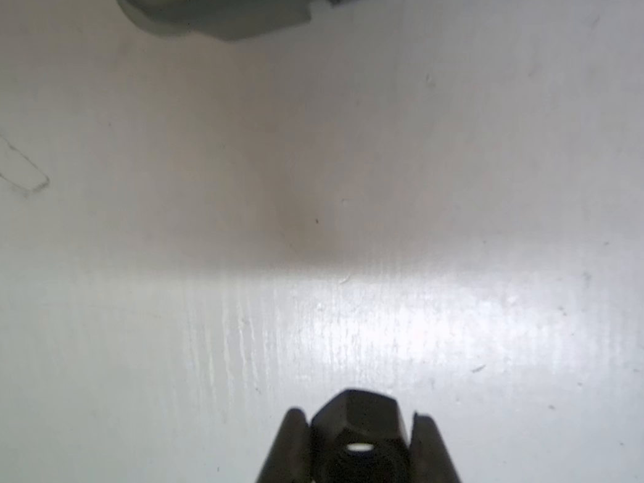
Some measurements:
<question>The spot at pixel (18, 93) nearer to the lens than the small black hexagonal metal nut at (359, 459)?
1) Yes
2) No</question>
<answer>2</answer>
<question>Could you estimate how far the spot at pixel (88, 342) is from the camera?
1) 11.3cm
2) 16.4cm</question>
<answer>2</answer>
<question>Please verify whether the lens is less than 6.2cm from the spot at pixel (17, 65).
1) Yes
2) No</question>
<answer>2</answer>
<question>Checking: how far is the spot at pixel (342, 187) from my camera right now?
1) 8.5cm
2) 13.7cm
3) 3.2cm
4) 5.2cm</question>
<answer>2</answer>
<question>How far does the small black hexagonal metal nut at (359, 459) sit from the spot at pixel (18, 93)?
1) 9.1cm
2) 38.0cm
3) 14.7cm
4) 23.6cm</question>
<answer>3</answer>
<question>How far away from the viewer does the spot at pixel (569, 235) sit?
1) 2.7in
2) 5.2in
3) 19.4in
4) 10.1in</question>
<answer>2</answer>
